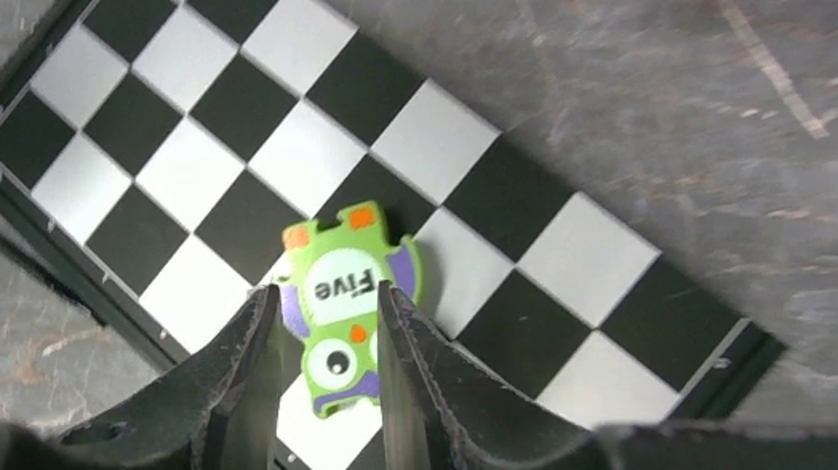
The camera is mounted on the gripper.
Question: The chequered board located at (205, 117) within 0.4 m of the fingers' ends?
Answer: Yes.

